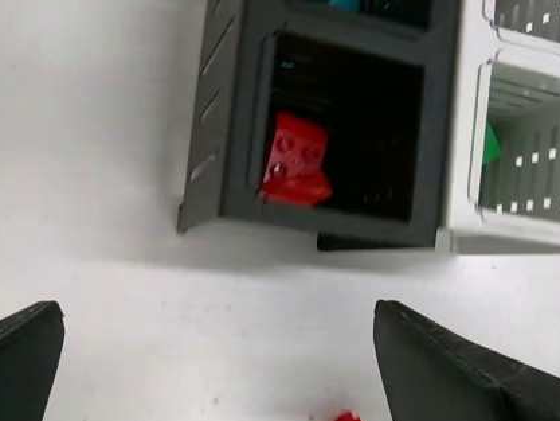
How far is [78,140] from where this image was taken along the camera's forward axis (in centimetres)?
33.1

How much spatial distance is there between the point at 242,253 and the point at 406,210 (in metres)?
0.136

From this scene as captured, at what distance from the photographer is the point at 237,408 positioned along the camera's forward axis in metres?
0.347

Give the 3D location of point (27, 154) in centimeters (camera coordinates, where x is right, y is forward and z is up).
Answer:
(-15.8, 32.0, 3.6)

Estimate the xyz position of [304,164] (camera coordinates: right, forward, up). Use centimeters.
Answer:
(1.3, 31.0, 2.6)

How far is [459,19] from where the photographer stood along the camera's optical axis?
27.4 cm

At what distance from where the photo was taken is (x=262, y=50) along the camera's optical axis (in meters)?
0.235

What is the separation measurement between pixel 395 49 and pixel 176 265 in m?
0.186

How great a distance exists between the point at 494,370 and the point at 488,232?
0.609 feet

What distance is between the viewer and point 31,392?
0.400 feet

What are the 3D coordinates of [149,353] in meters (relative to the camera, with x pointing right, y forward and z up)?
(-0.085, 0.332, -0.093)

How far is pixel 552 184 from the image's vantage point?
32.0cm

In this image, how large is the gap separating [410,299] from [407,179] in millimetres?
162

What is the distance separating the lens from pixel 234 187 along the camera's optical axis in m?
0.226

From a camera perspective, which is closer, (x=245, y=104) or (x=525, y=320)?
(x=245, y=104)

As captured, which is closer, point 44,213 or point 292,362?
point 44,213

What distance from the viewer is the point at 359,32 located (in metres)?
0.251

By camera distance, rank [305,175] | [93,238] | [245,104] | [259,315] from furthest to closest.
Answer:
[259,315] → [93,238] → [305,175] → [245,104]

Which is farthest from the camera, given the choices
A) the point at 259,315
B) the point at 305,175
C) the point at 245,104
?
the point at 259,315

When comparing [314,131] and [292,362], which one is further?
[292,362]

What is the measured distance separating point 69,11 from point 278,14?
0.561ft

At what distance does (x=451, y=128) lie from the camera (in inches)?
10.48

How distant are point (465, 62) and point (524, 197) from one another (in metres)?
0.112
